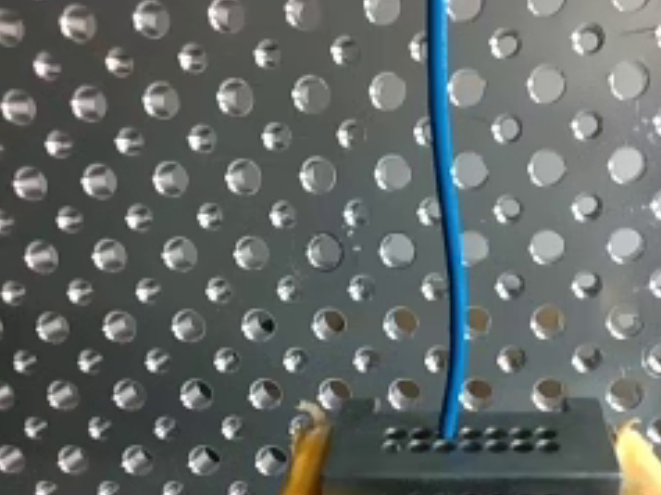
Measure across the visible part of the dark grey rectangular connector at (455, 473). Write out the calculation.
Real size ≈ 4.3 cm
Endpoints: (323, 475), (617, 471)
Size in pixels = sqrt((617 - 323)^2 + (475 - 471)^2) = 294 px
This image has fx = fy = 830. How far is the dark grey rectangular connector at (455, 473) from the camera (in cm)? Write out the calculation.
Distance from the camera = focal length * real size / size in pixels = 830 * 4.3 / 294 = 12.1 cm
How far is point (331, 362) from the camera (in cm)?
23.2
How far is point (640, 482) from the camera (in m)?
0.125
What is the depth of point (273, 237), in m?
0.225
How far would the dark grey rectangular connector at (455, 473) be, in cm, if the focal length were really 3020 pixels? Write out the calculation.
Distance from the camera = focal length * real size / size in pixels = 3020 * 4.3 / 294 = 44.2 cm
